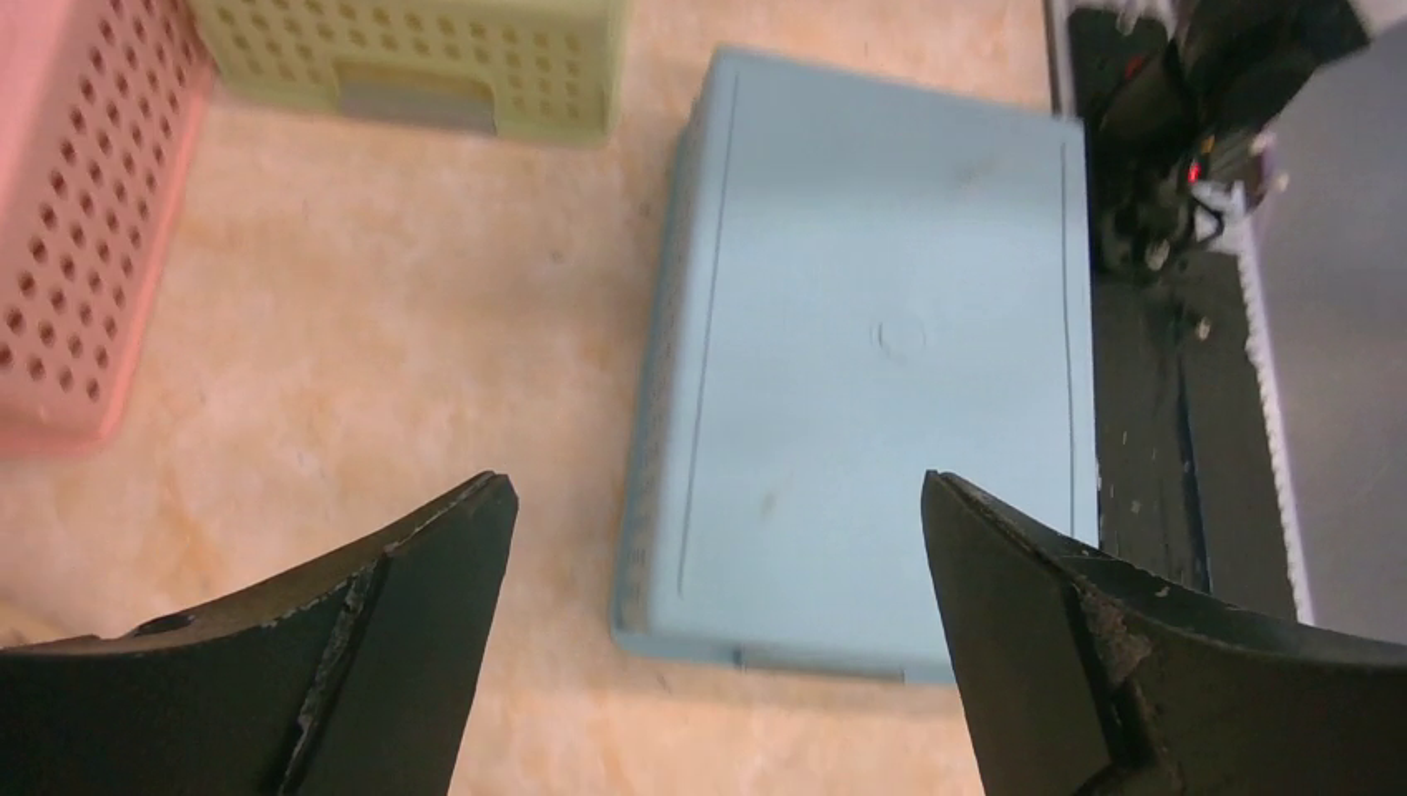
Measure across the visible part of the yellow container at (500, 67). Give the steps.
True size ≈ 20.5 cm
Opposite edges: (221, 71), (619, 71)
Apparent size = 619 − 221 = 398 px
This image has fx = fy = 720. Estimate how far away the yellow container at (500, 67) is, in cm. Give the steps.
Distance = focal length × true size ÷ apparent size = 720 × 20.5 ÷ 398 = 37.1 cm
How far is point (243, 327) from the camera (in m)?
0.347
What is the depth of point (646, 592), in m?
0.273
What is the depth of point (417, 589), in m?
0.102
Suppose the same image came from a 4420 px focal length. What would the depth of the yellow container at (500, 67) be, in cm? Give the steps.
Distance = focal length × true size ÷ apparent size = 4420 × 20.5 ÷ 398 = 227.7 cm
